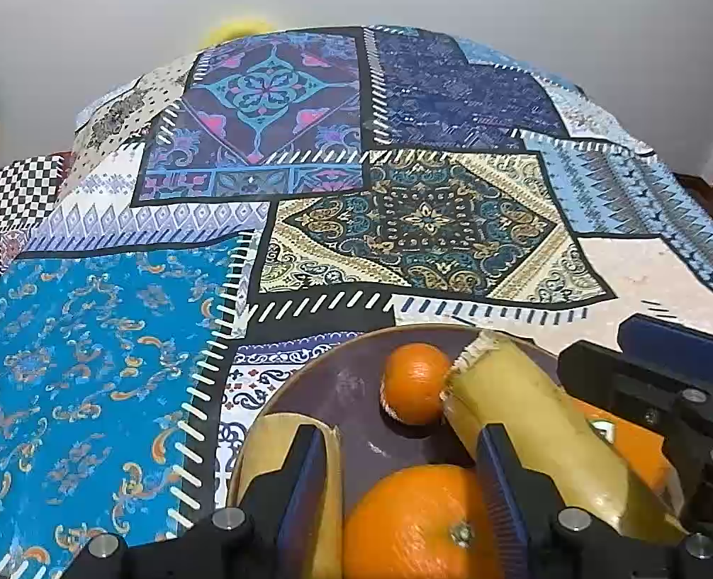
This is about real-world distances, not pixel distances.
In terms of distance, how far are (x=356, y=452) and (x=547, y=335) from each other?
0.474 ft

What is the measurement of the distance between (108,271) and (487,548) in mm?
316

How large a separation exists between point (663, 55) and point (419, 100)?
5.121 ft

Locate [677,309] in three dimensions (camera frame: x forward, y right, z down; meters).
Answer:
(0.243, 0.222, 0.010)

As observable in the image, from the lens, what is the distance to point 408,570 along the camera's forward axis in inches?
4.10

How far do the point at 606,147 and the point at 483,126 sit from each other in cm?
14.6

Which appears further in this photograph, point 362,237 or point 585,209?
point 585,209

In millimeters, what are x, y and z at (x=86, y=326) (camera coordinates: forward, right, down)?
(238, -173, 19)

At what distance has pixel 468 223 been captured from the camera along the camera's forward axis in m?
0.33

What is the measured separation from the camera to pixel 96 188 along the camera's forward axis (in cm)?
33.2

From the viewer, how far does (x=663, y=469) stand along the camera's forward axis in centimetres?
12.7

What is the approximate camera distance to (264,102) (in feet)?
1.30

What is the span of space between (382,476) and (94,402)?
148mm

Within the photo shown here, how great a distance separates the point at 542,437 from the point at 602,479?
0.02m

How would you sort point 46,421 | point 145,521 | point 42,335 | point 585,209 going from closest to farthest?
point 145,521 < point 46,421 < point 42,335 < point 585,209

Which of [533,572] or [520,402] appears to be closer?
[533,572]

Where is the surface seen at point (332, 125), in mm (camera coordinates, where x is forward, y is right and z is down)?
(388, -25, -154)

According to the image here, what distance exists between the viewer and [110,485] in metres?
0.15

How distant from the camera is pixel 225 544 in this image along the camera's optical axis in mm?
70

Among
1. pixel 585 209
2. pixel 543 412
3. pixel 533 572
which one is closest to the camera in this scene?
pixel 533 572

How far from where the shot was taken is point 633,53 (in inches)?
47.76

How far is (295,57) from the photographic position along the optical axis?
428mm

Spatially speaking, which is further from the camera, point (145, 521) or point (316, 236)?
point (316, 236)
